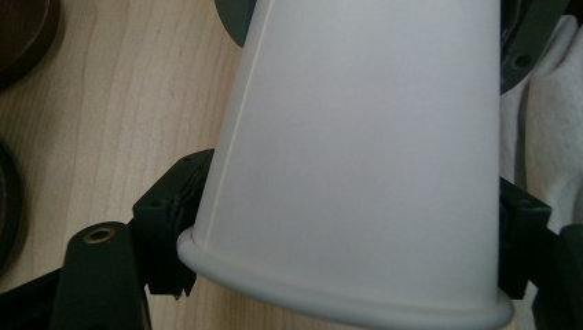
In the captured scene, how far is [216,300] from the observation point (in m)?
0.141

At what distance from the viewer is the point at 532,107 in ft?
0.675

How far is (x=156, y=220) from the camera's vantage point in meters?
0.068

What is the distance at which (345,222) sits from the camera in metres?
0.055

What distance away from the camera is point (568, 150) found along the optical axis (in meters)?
0.185

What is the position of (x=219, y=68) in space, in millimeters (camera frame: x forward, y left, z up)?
(170, 41, 55)

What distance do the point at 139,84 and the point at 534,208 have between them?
0.561 feet

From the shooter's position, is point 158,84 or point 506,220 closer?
point 506,220

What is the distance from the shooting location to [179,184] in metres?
0.077

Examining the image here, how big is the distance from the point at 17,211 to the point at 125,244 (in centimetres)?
10.6

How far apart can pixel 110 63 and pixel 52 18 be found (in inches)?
1.31

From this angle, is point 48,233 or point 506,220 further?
point 48,233

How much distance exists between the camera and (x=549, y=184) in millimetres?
176

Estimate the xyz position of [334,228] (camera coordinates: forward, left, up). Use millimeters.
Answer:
(56, -8, -12)

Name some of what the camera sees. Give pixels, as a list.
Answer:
- cup (358, 150)

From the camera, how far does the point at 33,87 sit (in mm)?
145

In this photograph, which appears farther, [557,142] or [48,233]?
[557,142]

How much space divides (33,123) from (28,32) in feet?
0.141
